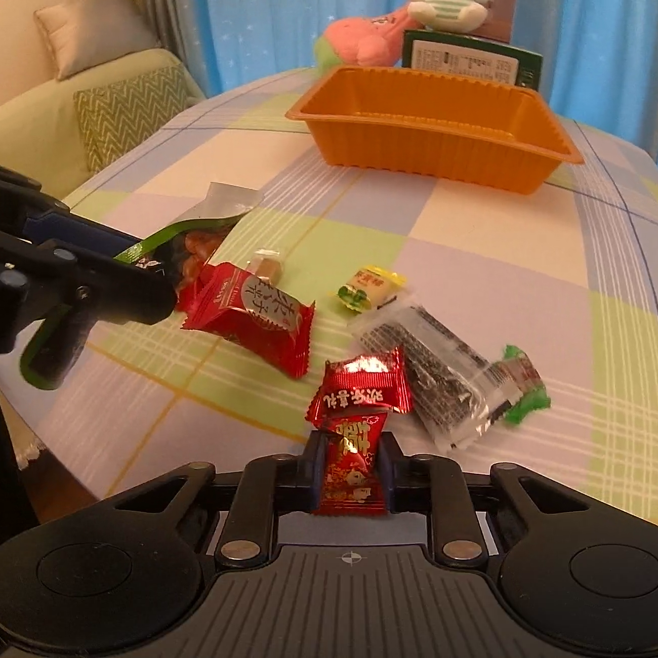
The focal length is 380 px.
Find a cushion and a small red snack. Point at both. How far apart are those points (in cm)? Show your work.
Cushion: at (117, 115), depth ≈ 85.4 cm
Small red snack: at (238, 307), depth ≈ 17.7 cm
Gap in the image plane ≈ 99.9 cm
Depth gap = 85.4 - 17.7 = 67.7 cm
Straight-line distance = √(gap in the image plane² + depth gap²) = √(99.9² + 67.7²) = 120.7 cm
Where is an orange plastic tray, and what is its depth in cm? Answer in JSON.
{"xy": [398, 108], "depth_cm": 42.1}
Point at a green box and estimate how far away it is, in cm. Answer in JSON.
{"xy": [471, 55], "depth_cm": 39.5}
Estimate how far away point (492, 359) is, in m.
0.207
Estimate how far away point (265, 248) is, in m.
0.266
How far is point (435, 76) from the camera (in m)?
0.380
